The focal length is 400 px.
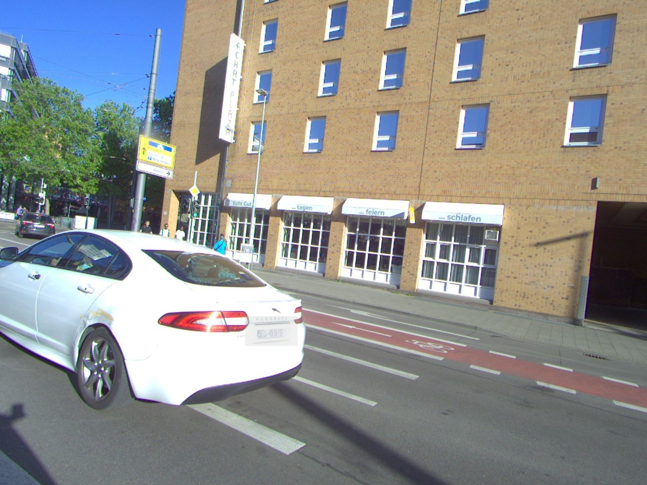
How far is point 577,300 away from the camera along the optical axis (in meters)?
14.1

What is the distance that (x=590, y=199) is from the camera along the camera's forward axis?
14.2 meters

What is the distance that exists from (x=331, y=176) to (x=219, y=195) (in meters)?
8.03

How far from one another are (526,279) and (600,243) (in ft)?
55.9

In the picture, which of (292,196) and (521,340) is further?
(292,196)

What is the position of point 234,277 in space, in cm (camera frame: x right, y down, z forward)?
(-86, 33, 386)

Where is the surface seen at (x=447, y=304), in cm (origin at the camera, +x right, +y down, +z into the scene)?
(485, 236, 1560)

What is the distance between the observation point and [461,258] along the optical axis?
54.6 feet

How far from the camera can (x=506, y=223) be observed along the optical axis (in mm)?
15543

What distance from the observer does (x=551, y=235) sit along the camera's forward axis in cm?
1470

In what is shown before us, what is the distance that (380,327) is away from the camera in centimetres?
953

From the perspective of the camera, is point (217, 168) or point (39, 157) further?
point (39, 157)

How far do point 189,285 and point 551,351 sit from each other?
364 inches

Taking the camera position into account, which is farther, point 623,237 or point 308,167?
point 623,237

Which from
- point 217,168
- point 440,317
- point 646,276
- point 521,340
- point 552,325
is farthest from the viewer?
point 646,276

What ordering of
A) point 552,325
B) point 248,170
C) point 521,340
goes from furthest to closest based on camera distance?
1. point 248,170
2. point 552,325
3. point 521,340

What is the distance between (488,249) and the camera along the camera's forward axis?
52.7 feet

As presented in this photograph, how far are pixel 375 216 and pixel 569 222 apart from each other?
7474 millimetres

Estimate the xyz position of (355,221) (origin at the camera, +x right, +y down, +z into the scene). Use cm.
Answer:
(157, -99, 1954)

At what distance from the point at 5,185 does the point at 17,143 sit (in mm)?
21998

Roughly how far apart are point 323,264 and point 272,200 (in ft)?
14.9

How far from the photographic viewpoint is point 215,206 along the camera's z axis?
79.3ft

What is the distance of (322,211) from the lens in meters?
19.4
